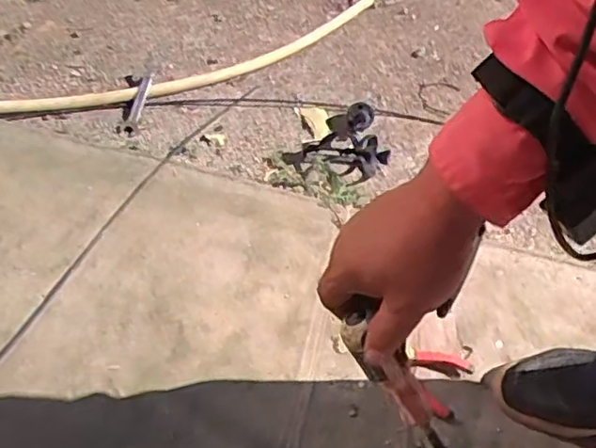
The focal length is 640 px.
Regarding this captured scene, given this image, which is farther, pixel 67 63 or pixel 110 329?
pixel 67 63

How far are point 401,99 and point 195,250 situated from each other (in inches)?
19.50

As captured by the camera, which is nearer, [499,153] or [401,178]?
[499,153]

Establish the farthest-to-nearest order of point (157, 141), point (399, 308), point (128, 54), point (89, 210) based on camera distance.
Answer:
point (128, 54), point (157, 141), point (89, 210), point (399, 308)

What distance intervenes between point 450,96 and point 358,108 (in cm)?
19.6

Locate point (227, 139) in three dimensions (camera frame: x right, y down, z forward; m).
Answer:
(-0.116, -0.140, 1.057)

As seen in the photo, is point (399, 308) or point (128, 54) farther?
point (128, 54)

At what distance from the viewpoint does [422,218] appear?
1.235ft

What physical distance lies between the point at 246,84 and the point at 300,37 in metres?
0.17

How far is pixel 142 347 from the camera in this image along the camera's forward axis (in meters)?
0.80

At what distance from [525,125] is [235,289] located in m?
0.57

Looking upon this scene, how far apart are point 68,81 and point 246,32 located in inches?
13.66

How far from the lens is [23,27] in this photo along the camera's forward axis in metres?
1.17

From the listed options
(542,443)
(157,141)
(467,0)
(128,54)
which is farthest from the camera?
(467,0)

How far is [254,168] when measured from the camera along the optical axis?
102.3cm

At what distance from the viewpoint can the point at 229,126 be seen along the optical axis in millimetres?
1079

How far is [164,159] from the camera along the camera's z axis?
99.7cm

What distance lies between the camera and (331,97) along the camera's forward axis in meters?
1.15

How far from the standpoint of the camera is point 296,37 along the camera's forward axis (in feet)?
4.03

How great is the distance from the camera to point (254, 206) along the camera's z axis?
0.96 m

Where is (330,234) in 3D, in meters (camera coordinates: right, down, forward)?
(0.048, 0.016, 0.942)

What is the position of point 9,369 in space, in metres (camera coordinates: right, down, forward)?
(-0.347, 0.175, 0.766)

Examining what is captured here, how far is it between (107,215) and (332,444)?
44.7 centimetres
